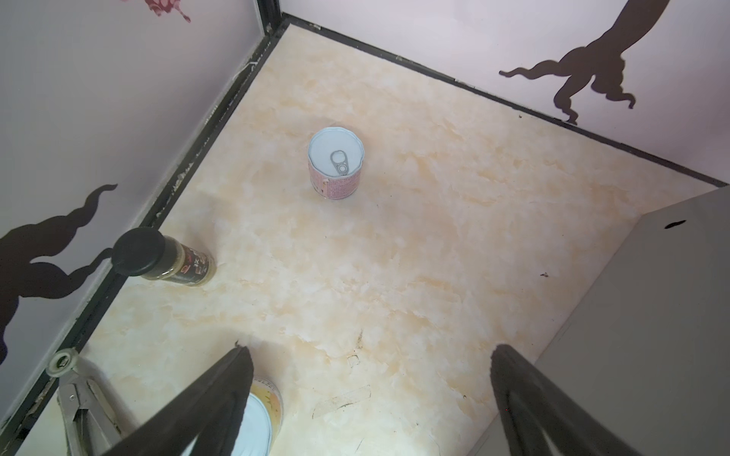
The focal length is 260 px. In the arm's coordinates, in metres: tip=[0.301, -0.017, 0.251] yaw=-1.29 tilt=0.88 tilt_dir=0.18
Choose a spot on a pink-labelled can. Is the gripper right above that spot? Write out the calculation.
Pink-labelled can: pixel (335, 152)
Spot straight below the gripper: (342, 344)
Error right in the picture: about -0.020 m
Error up in the picture: about 0.214 m
Picture right, in the arm's axes = (cos(yaw), sin(yaw)) = (cos(-1.29), sin(-1.29)) = (0.277, -0.961)
Picture up, in the arm's axes = (-sin(yaw), cos(yaw)) = (0.961, 0.277)
Move = error right * picture right + error up * picture up = -0.020 * (0.277, -0.961) + 0.214 * (0.961, 0.277) = (0.200, 0.078) m
Goal = tip + move = (0.301, -0.017) + (0.200, 0.078) = (0.501, 0.061) m
Distance to move = sqrt(0.200^2 + 0.078^2) = 0.215 m
Lined up (within 0.02 m)? 0.215 >= 0.02, so no
